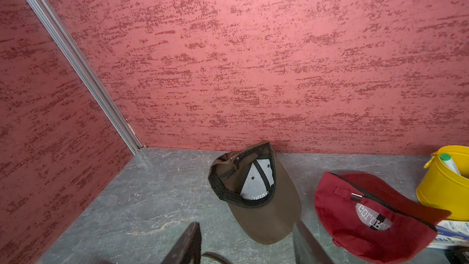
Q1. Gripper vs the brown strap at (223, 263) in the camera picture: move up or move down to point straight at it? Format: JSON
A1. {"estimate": "down"}

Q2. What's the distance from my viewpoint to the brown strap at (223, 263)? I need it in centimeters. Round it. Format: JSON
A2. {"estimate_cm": 37}

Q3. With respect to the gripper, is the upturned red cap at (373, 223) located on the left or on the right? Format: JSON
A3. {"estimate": "right"}

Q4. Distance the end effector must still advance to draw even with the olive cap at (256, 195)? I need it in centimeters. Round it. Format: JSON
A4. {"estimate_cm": 30}

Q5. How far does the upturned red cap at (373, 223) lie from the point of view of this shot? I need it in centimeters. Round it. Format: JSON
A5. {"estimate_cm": 38}

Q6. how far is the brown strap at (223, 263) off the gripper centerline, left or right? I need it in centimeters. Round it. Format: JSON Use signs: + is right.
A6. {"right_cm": -5}

